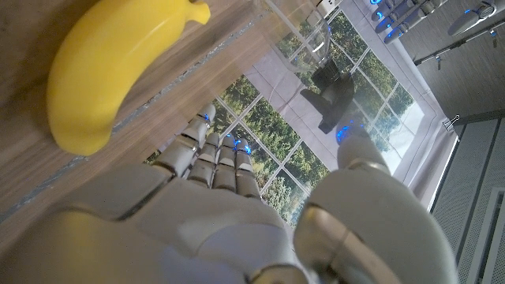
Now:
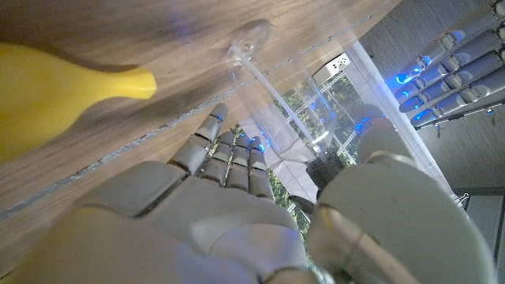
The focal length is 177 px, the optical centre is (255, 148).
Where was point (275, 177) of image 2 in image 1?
[281, 119]
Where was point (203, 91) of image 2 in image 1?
[224, 28]
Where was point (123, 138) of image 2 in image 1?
[175, 71]
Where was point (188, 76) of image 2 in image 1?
[218, 11]
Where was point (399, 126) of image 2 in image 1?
[396, 58]
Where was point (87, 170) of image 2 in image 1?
[152, 100]
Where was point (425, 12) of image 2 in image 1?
out of view
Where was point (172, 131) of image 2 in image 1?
[200, 71]
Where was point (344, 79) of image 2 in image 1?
[340, 16]
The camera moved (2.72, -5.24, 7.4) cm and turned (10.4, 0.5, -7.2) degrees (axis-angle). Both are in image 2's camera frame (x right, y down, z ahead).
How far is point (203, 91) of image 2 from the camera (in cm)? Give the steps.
Match in image 1: (224, 28)
Lens distortion: small, but non-square pixels can throw off triangulation
Depth by eye ~ 18.5 cm
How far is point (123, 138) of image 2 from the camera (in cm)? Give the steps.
Match in image 1: (175, 71)
Lens distortion: small, but non-square pixels can throw off triangulation
Depth by eye ~ 16.2 cm
